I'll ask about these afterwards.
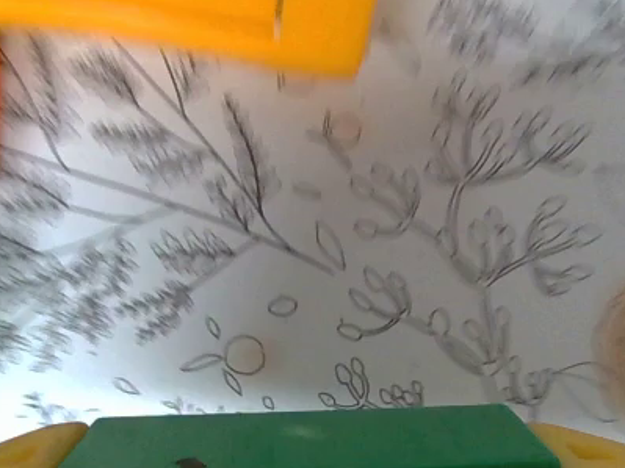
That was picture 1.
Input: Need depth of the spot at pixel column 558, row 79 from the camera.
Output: 13.8 centimeters
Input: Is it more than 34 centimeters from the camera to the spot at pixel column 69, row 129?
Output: no
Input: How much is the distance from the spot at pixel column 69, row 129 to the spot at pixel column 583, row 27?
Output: 11.9 centimeters
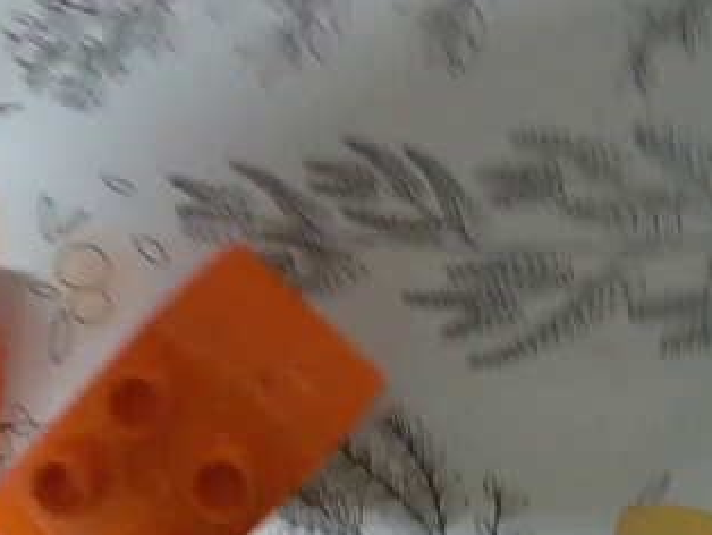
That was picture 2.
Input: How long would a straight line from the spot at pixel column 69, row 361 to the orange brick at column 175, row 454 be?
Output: 3.3 centimeters
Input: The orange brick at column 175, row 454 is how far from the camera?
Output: 12.2 centimeters
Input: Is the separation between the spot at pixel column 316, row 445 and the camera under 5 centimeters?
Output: no
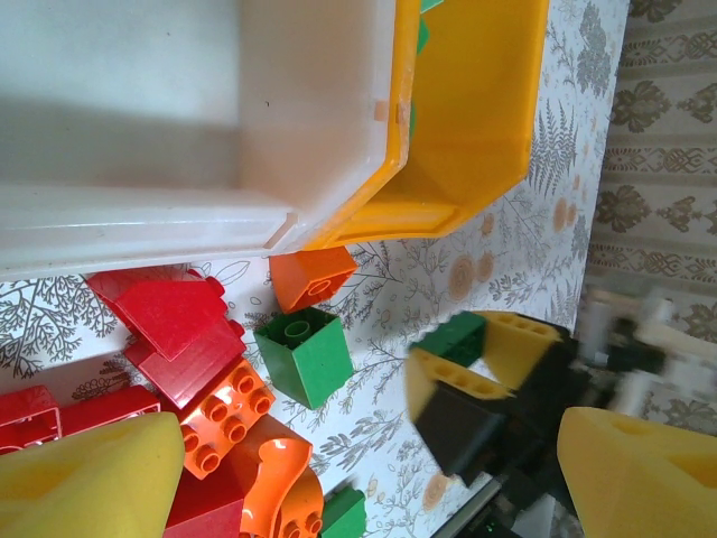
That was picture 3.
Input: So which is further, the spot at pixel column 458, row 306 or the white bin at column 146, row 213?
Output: the spot at pixel column 458, row 306
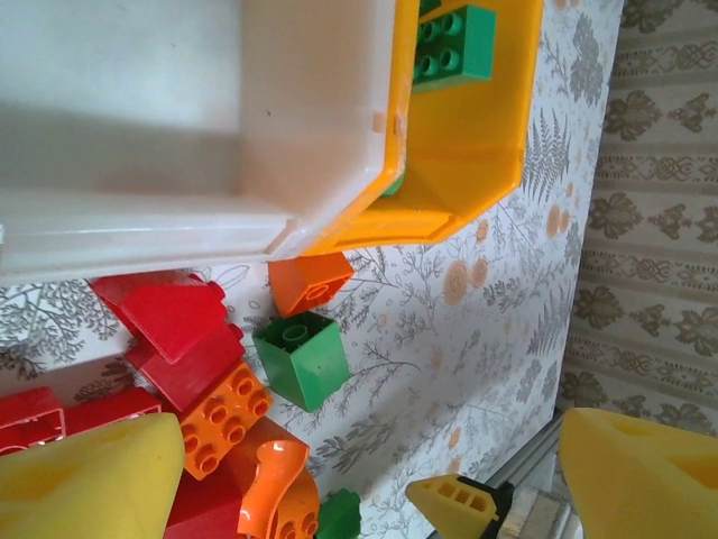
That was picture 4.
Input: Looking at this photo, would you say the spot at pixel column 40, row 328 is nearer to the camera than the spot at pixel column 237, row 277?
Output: yes
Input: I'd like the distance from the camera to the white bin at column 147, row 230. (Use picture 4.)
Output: 13.6 centimeters
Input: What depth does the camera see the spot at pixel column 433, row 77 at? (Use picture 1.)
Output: 13.8 centimeters
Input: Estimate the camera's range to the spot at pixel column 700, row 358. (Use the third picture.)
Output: 18.2 centimeters
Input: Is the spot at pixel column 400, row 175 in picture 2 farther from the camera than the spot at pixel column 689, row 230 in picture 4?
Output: no
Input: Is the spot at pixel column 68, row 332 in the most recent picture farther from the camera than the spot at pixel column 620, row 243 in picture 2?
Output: yes
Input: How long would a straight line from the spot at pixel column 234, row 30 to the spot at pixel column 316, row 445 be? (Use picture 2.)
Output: 6.7 centimeters
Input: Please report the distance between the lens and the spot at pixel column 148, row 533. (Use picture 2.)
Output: 12.2 centimeters
